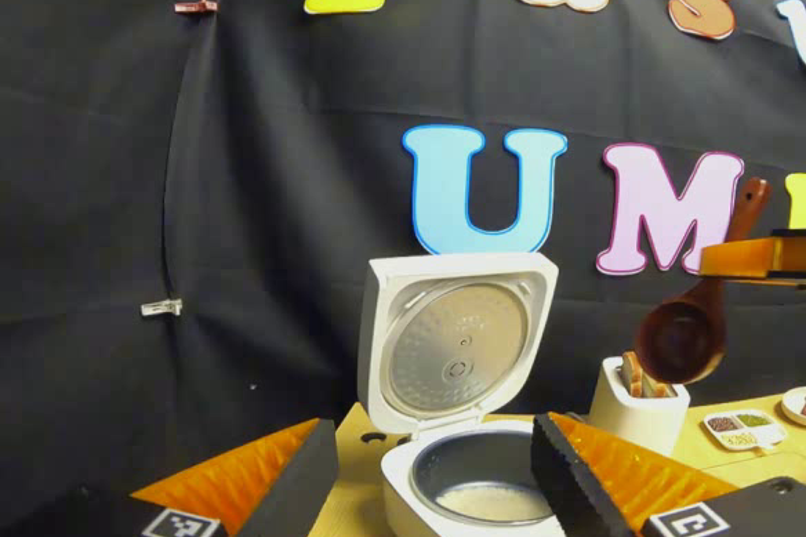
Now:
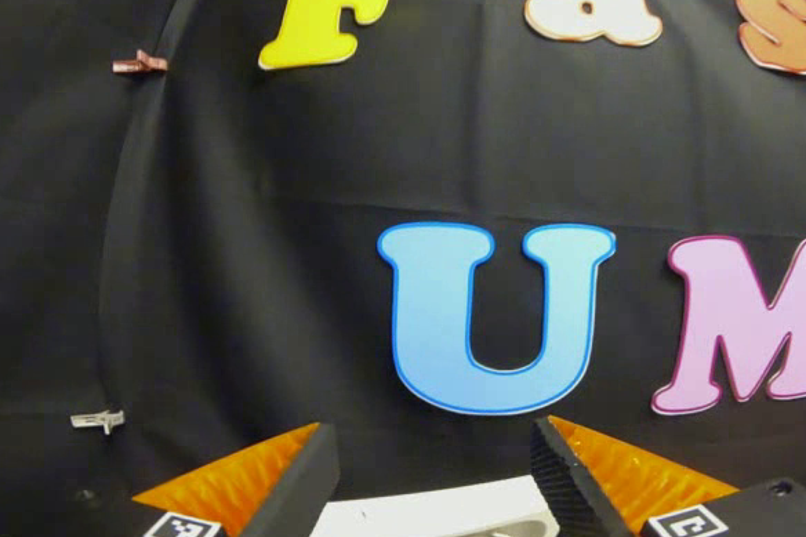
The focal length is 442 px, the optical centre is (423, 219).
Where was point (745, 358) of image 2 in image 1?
[663, 235]
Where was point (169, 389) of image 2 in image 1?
[223, 273]
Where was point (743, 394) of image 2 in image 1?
[663, 264]
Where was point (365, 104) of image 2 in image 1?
[389, 41]
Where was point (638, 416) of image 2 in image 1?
[586, 272]
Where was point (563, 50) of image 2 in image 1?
[535, 12]
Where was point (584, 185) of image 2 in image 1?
[546, 104]
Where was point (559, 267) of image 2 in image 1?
[529, 158]
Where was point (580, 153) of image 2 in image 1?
[543, 85]
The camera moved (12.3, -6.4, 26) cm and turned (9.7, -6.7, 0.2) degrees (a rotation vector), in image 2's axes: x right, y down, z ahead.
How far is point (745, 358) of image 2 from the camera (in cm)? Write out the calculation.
In image 1: (663, 235)
Lens distortion: too large to triangulate
Depth by eye: about 48.1 cm
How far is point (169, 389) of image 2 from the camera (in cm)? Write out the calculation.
In image 1: (223, 273)
Lens distortion: too large to triangulate
Depth by eye: about 60.7 cm
